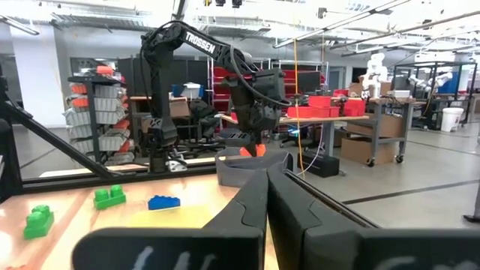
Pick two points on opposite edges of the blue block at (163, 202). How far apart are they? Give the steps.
Actual size ≈ 6.8 cm
Edges: (148, 202), (179, 202)
Size in the image = 179 - 148 = 31 px
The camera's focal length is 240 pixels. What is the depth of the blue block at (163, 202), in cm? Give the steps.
Depth = focal length × actual size / size in the image = 240 × 6.8 / 31 = 52.6 cm
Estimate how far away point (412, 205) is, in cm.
226.3
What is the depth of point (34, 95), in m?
4.535
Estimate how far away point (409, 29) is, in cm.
476.8
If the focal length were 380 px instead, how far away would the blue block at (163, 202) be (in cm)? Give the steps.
Depth = focal length × actual size / size in the image = 380 × 6.8 / 31 = 83.4 cm
